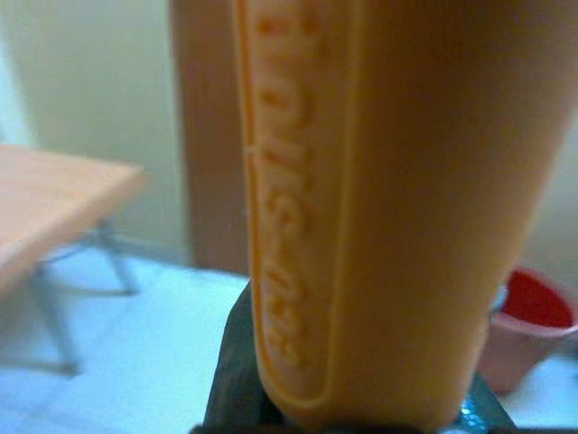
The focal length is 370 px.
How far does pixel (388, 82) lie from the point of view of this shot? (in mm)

42

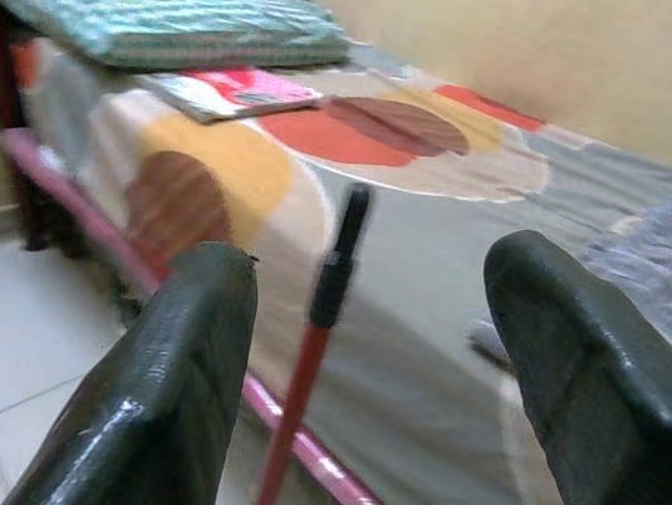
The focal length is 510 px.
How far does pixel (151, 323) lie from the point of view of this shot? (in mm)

68

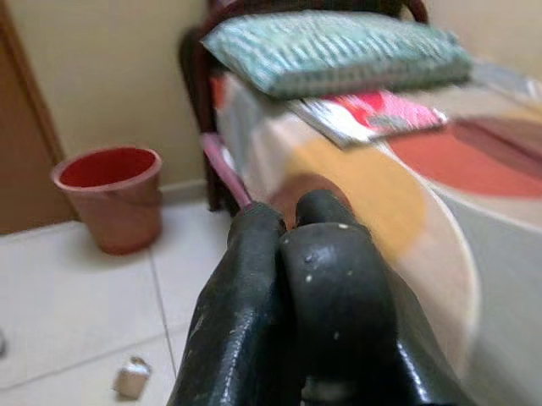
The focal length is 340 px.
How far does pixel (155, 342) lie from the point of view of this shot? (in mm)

896

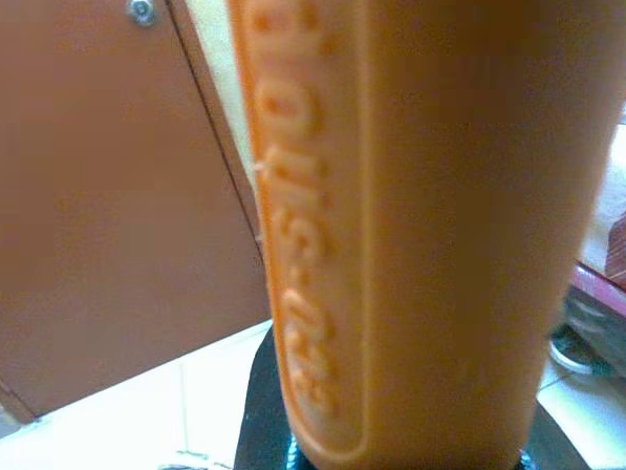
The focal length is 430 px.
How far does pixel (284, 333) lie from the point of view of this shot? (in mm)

70

